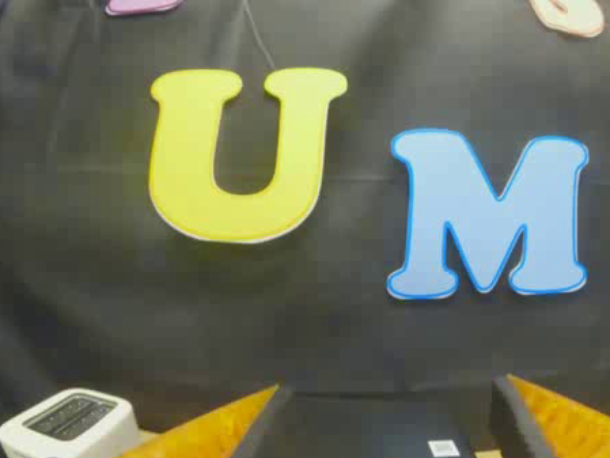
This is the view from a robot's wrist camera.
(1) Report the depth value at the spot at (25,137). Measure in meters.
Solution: 0.747 meters.
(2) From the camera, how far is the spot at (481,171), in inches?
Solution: 26.1 inches.
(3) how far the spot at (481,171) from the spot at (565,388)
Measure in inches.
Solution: 18.9 inches.
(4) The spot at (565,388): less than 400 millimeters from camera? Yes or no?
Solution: No.
